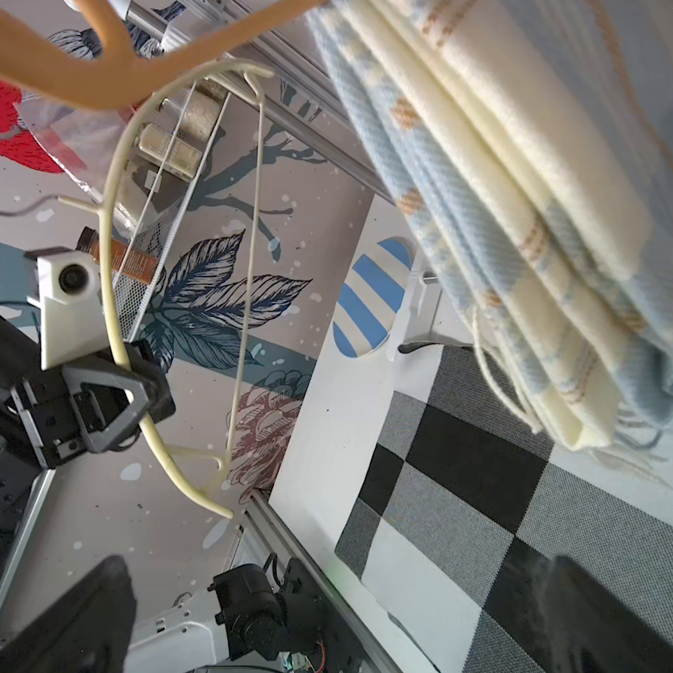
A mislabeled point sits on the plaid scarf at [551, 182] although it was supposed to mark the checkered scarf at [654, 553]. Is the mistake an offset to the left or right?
Left
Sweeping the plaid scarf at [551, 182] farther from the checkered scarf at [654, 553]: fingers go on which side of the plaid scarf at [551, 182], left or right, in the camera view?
Right
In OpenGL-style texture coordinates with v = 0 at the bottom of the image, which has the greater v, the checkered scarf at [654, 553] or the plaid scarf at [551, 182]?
The plaid scarf
